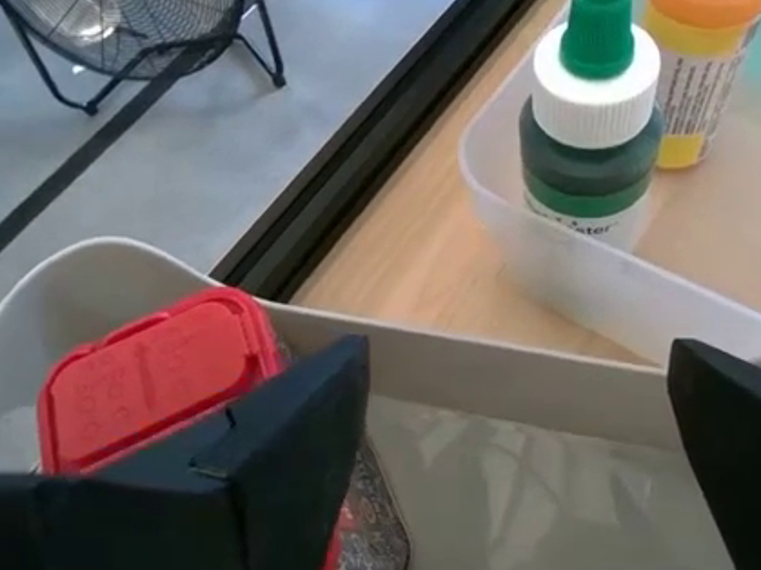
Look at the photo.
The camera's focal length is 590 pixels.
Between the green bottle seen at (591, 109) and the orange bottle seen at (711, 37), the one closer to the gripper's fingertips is the green bottle.
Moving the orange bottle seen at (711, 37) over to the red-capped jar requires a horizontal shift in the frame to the left.
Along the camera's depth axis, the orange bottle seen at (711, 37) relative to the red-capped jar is farther.
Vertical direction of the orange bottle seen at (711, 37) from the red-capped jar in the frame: up
